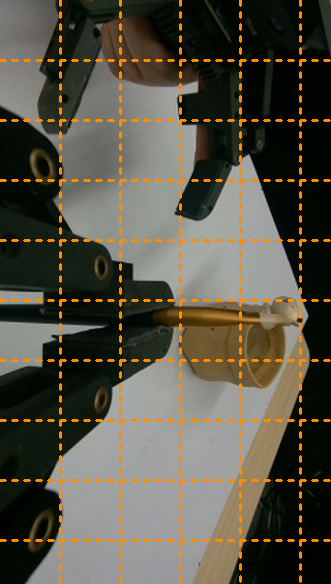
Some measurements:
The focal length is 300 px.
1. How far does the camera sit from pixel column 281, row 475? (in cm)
152.2
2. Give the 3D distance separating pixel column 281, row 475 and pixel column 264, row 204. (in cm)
157.9
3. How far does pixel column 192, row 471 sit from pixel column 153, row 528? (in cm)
6.0
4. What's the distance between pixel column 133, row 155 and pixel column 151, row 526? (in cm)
33.3
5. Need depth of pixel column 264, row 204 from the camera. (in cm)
45.8
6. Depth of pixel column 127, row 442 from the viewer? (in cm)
24.8
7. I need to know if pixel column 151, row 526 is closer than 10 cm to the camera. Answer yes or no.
No
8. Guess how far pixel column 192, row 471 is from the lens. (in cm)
29.8
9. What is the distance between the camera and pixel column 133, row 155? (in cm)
28.2
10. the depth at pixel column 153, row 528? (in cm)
25.9
